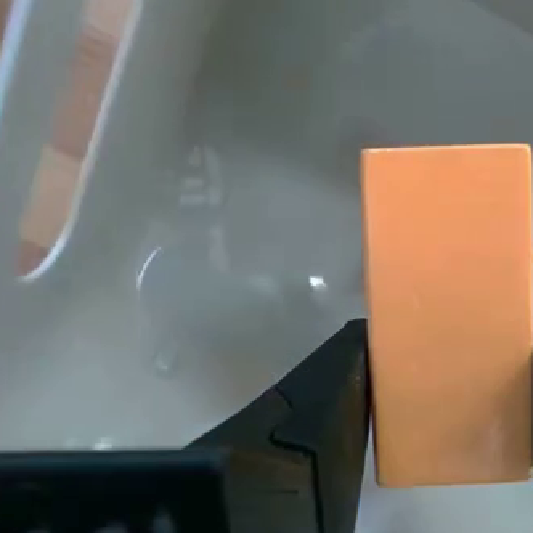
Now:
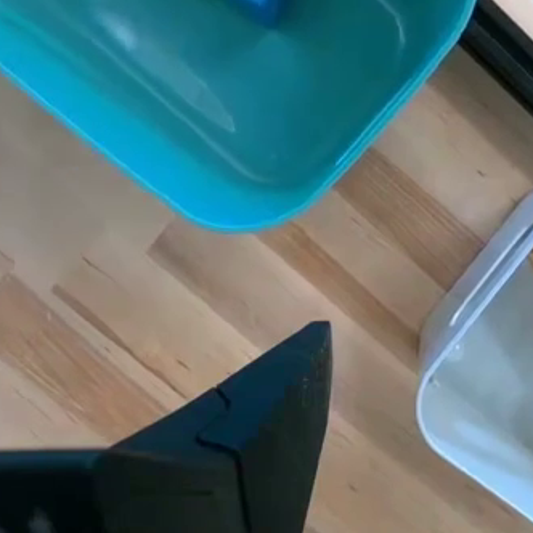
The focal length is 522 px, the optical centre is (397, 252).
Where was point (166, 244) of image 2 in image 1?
out of view
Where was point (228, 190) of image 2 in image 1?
out of view
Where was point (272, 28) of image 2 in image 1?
out of view
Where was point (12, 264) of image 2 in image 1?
out of view
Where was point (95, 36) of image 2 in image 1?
out of view
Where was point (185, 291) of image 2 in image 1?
out of view
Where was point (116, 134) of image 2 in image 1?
out of view
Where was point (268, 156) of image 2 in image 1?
out of view
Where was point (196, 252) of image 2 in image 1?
out of view
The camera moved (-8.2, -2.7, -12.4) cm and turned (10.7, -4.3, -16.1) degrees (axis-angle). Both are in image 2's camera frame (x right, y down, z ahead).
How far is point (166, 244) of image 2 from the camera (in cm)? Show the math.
In image 1: out of view, so can't triangulate
Depth ≈ 26.7 cm
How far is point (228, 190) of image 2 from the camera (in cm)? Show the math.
In image 1: out of view, so can't triangulate
Depth ≈ 24.0 cm
